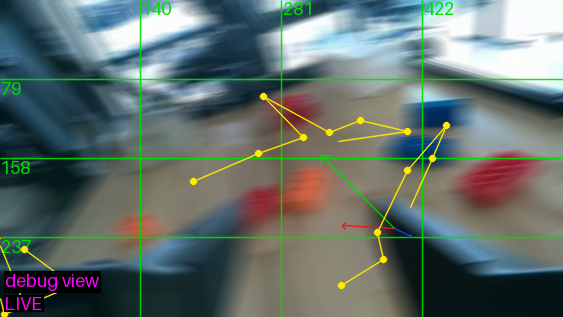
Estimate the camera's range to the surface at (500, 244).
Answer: 9.5 inches
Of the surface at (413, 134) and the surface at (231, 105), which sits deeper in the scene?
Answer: The surface at (231, 105)
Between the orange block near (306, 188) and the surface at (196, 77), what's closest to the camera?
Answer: The orange block near (306, 188)
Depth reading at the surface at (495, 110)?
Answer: 15.5 inches
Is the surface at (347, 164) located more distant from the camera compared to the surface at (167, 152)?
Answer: No
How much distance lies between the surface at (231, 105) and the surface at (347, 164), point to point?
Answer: 16.5 inches
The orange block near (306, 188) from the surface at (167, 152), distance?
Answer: 13.1 inches
